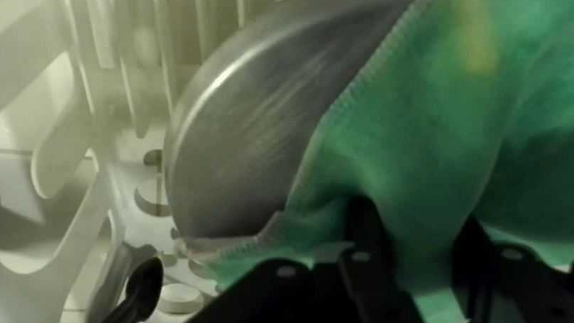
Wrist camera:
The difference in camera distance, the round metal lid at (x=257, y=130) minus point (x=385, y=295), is two inches.
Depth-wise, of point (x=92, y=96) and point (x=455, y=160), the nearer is point (x=455, y=160).
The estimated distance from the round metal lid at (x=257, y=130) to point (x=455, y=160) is two inches.
